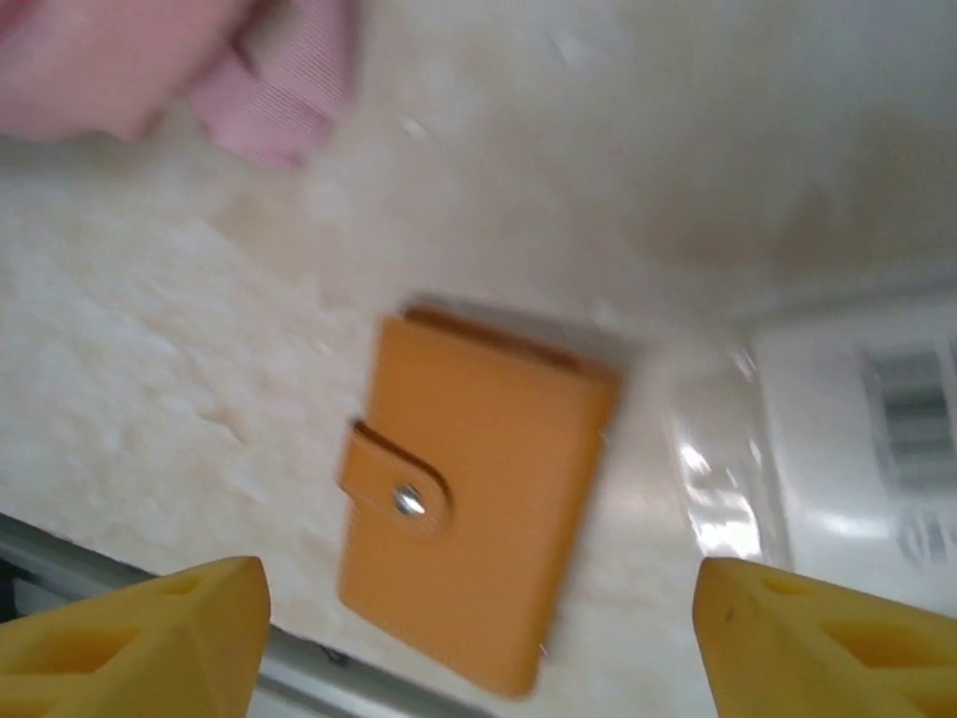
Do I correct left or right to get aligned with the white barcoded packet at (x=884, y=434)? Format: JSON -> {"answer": "right"}
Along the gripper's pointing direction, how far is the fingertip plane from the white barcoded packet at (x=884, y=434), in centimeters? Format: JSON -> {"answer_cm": 4.5}
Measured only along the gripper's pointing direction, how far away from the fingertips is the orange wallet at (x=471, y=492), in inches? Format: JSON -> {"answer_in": 2.8}
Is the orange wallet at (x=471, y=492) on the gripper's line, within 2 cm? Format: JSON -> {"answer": false}
